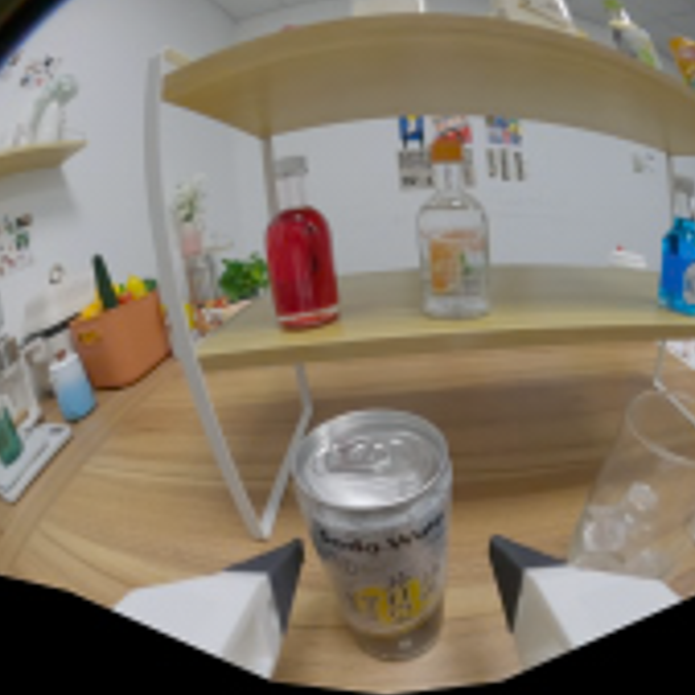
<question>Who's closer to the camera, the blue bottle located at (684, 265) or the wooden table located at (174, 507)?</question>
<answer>The blue bottle sits closer.</answer>
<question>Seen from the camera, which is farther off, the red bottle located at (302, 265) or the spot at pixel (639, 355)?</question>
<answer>I'd go with the spot at pixel (639, 355).</answer>
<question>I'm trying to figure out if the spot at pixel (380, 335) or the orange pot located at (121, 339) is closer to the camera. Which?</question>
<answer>the spot at pixel (380, 335)</answer>
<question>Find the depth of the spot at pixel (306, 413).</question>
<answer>About 41.8 centimetres from the camera.</answer>
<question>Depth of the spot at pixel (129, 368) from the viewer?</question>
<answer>58.5 centimetres, roughly.</answer>
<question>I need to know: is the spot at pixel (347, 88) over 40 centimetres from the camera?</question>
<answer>no</answer>
